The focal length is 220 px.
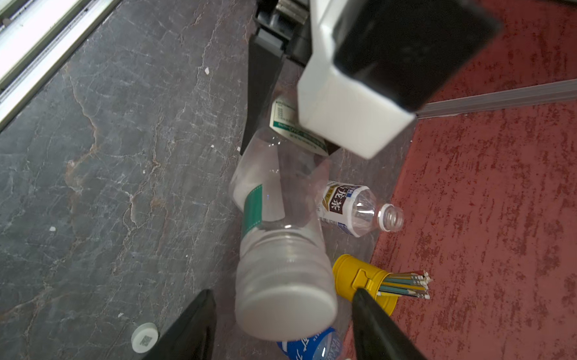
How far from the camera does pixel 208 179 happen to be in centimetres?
32.9

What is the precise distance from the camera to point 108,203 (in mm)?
256

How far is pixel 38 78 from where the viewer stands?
214 mm

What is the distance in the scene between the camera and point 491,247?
504 millimetres

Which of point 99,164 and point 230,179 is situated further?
point 230,179

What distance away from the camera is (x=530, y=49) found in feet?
1.697

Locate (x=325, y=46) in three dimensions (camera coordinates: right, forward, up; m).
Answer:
(0.011, 0.066, 0.038)

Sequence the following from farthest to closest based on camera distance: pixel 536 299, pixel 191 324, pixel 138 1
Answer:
pixel 536 299
pixel 138 1
pixel 191 324

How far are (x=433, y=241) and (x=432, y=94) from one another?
2.124 ft

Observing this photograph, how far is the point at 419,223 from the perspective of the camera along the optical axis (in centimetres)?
63.0

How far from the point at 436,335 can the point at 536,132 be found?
1.680 feet

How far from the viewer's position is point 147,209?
11.10 inches

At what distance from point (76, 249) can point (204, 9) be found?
330mm

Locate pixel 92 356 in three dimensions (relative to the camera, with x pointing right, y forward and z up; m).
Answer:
(-0.236, 0.257, -0.199)

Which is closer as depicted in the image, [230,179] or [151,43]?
[151,43]

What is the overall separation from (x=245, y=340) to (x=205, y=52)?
0.448 m

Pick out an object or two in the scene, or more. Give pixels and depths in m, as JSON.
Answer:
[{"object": "small white cap", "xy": [144, 338], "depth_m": 0.281}]

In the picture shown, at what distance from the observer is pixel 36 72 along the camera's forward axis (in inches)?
8.38
